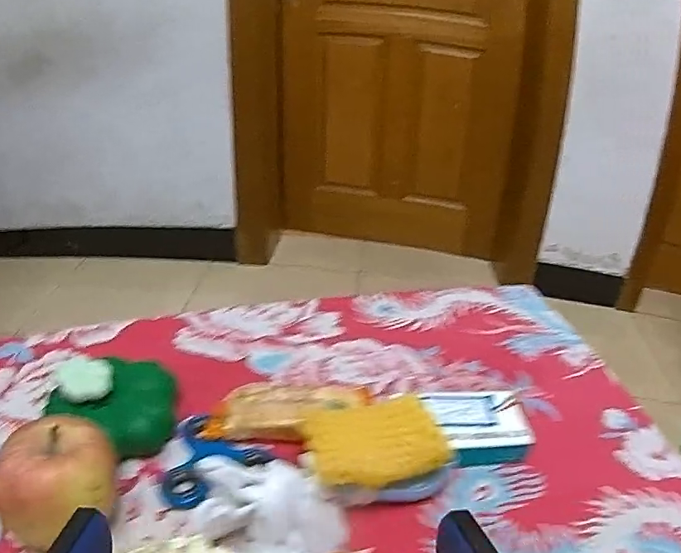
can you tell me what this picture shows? a table with a bunch of small items on it, like a piece of fruit, a yellow cloth and a box, in a room with a brown wooden door behind.
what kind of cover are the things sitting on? a red floral cloth
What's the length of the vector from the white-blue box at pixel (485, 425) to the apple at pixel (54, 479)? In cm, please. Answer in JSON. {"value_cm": 25.1}
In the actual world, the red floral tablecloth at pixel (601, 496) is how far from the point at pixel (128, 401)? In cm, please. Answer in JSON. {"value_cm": 31.4}
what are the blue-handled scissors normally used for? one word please cutting
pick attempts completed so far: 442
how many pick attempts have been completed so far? 442 pick attempts have been completed so far.
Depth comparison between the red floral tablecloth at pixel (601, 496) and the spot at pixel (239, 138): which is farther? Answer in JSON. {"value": "spot at pixel (239, 138)"}
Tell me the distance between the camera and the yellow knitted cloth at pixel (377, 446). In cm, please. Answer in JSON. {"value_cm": 26.2}
